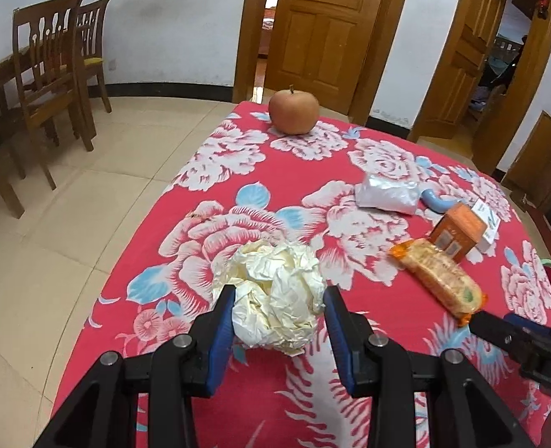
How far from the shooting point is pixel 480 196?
333 mm

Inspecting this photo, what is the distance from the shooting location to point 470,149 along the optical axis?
2090 millimetres

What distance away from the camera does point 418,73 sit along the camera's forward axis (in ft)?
4.337

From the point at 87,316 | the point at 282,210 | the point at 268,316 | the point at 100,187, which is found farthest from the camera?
the point at 100,187

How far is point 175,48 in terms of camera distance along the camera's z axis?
1.428 meters

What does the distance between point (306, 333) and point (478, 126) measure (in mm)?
3713

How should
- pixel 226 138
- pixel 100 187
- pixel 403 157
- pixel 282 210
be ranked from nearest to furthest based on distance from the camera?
1. pixel 282 210
2. pixel 226 138
3. pixel 403 157
4. pixel 100 187

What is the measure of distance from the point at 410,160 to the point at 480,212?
5.47 inches

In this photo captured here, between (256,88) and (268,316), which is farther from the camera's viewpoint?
(256,88)

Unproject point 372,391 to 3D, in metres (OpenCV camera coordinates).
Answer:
(0.029, 0.051, 0.062)

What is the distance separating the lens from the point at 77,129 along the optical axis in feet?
3.679

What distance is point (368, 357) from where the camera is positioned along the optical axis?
0.071m

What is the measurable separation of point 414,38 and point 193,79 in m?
1.572

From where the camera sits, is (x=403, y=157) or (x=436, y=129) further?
(x=436, y=129)

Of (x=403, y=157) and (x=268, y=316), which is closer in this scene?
(x=268, y=316)

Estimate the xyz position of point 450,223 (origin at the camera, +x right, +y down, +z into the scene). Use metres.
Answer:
(0.164, -0.001, 0.201)

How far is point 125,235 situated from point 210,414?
0.918 metres

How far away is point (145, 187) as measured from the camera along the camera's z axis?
1039 millimetres

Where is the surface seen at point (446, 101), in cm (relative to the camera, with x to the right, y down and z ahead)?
(150.5, -109.9, 171.1)

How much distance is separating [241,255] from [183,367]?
66mm

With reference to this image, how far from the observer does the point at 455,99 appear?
5.656ft

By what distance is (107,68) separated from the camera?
1516mm

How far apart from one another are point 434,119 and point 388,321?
2.358m
